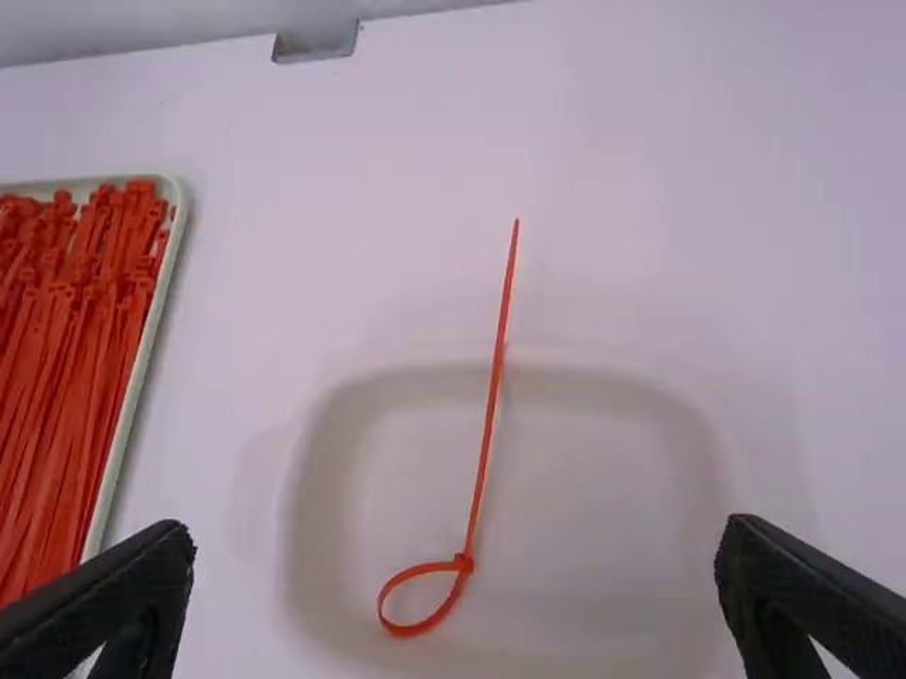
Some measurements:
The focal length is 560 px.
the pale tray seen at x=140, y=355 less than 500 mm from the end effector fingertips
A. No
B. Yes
B
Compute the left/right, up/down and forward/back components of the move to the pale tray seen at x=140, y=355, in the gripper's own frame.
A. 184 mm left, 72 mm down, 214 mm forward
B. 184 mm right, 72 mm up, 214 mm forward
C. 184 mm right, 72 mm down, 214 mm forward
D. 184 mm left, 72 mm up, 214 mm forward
A
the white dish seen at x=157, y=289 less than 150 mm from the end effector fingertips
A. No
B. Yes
A
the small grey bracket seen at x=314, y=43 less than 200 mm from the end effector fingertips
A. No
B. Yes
A
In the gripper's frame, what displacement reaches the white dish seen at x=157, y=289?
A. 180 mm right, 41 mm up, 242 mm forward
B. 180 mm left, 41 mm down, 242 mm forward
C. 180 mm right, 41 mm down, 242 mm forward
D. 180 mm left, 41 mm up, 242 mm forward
B
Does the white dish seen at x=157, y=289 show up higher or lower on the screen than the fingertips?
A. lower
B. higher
B
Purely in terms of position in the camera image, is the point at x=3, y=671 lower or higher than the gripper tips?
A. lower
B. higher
A
